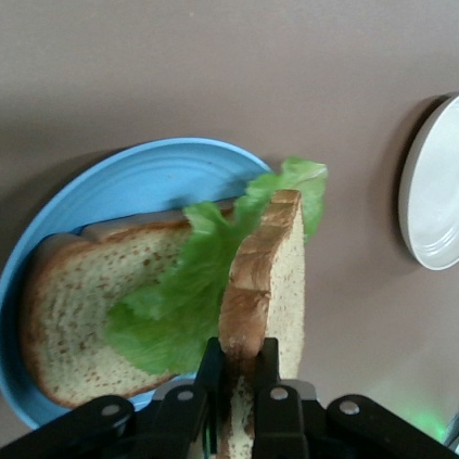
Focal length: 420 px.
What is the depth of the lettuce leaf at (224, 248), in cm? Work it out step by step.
Actual span ≈ 16.1 cm
Opposite edges: (129, 359), (303, 159)
Span in pixels = sqrt((303 - 129)^2 + (359 - 159)^2) = 265 px
Distance from the camera = focal length * actual span / span in pixels = 420 * 16.1 / 265 = 25.5 cm
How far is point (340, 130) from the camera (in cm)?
34.7
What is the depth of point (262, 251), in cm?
17.1
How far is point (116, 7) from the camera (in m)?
0.216
